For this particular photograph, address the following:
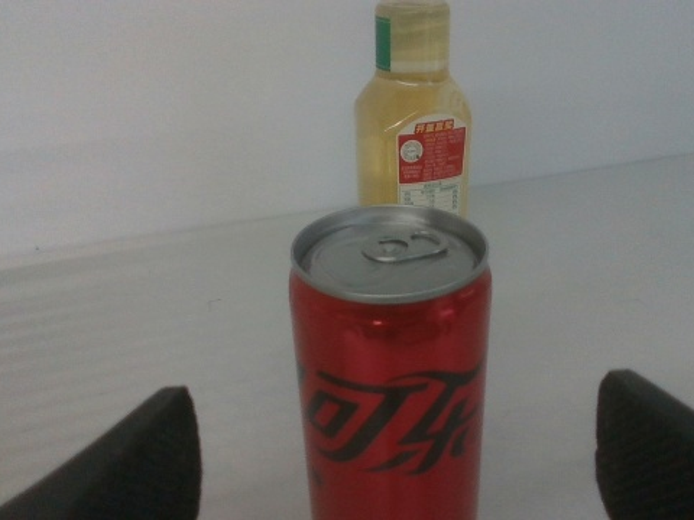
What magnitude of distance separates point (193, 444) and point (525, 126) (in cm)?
53.4

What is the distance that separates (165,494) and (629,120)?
24.32 inches

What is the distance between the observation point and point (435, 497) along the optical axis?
19.1 cm

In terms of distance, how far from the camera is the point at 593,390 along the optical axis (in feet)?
1.15

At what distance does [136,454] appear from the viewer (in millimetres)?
94

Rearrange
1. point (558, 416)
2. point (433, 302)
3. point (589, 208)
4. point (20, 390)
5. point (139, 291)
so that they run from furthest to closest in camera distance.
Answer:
point (589, 208) → point (139, 291) → point (20, 390) → point (558, 416) → point (433, 302)

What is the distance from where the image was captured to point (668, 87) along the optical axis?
61.3 cm

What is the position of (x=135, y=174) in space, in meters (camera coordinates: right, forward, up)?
(-0.166, 0.524, 0.067)

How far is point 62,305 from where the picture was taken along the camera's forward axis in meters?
0.46

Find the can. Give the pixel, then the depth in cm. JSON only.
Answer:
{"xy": [391, 360], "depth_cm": 16.4}

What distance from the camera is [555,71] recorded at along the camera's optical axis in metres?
0.58

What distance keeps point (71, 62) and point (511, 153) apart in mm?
370

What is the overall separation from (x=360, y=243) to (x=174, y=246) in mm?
378

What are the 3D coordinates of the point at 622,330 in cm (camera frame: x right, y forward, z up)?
(17.2, 40.3, -4.4)

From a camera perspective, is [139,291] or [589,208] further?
[589,208]

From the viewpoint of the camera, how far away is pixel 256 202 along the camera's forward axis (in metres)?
0.56

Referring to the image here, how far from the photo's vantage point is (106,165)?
1.690ft

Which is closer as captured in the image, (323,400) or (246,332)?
(323,400)
